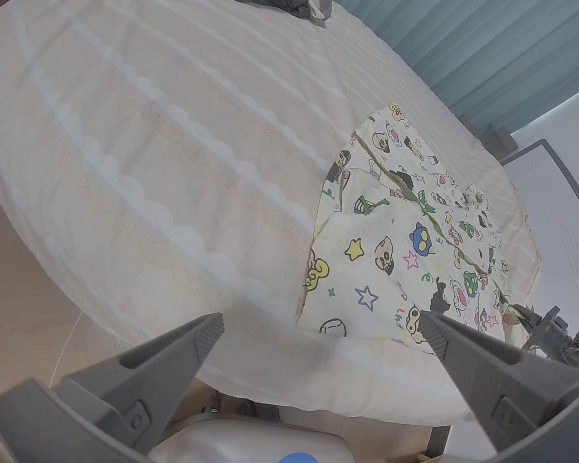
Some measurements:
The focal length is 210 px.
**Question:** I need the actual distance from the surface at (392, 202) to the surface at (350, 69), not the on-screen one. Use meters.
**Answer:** ~0.365 m.

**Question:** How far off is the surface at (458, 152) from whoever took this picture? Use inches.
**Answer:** ~22.9 in.

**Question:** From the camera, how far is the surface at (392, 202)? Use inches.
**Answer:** ~9.0 in.

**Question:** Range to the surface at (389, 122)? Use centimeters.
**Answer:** ~34.6 cm.

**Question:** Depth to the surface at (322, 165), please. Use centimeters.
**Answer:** ~22.3 cm.

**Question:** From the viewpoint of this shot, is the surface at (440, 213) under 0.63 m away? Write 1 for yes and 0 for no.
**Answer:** 1

